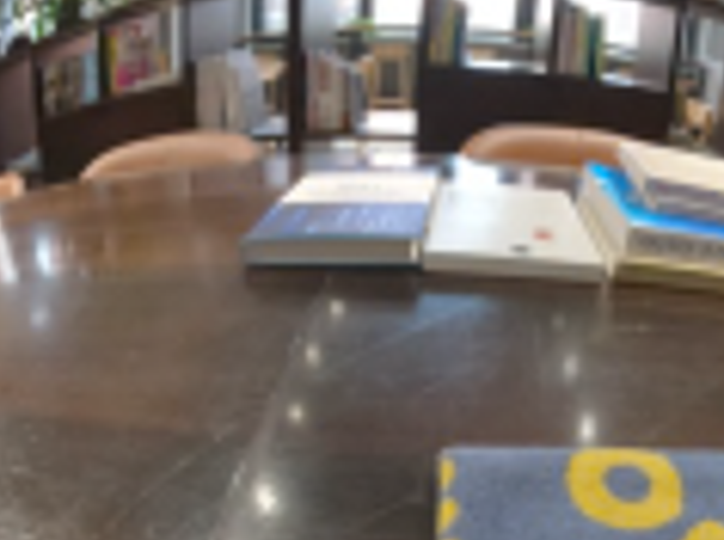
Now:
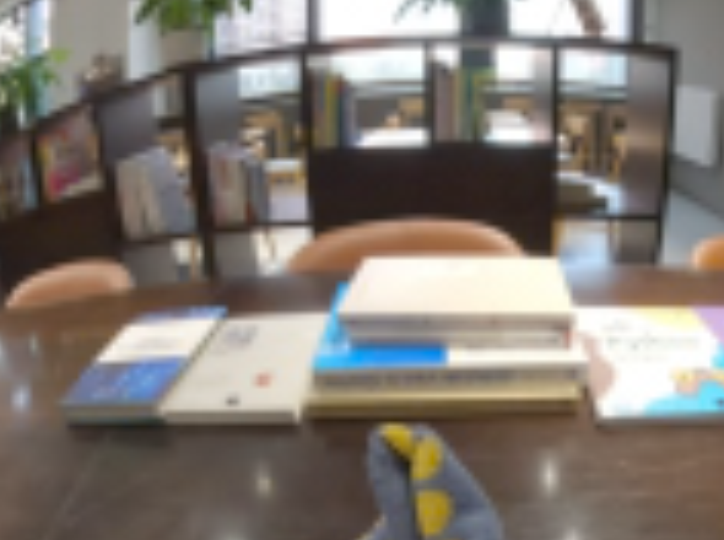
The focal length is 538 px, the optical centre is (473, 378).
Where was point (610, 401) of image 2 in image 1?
out of view
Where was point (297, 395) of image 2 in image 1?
[602, 251]
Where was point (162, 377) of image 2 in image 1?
[405, 218]
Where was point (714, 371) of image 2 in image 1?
out of view
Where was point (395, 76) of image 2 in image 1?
hidden
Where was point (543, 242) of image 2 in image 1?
hidden
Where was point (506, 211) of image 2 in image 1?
hidden
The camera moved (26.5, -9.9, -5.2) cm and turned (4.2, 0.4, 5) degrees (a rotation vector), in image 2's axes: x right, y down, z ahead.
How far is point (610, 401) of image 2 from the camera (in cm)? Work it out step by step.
Same point in image 1: out of view, so can't triangulate
Depth by eye ≈ 50.3 cm
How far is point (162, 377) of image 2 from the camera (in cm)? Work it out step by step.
Same point in image 1: (405, 218)
Lens distortion: too large to triangulate
Depth by eye ≈ 51.1 cm
